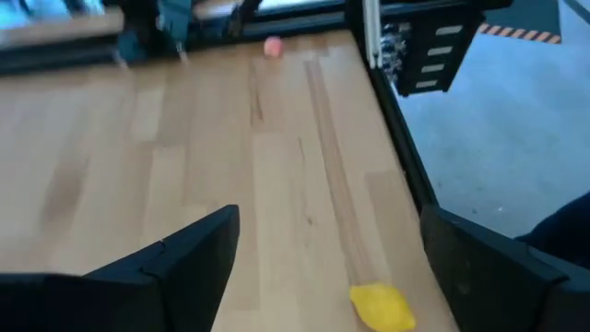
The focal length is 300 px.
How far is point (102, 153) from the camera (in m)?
0.442
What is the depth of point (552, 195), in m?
1.179
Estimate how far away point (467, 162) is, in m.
1.298
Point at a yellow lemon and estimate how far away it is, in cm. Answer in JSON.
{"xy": [382, 307], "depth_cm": 27.4}
